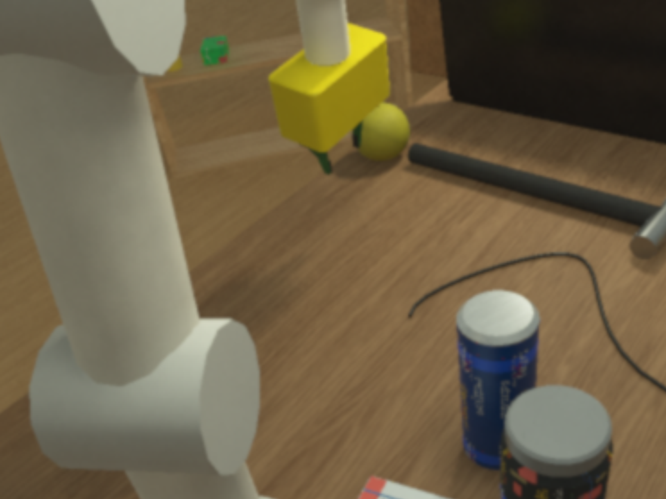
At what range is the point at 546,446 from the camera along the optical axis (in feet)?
1.183

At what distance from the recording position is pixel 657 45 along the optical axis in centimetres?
79.4

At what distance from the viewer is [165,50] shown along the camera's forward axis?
0.297 m

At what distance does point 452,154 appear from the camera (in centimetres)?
85.7

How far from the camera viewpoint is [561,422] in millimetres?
372

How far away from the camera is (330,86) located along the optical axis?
647 millimetres

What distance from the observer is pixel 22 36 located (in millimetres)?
265

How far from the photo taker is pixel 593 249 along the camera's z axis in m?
0.705
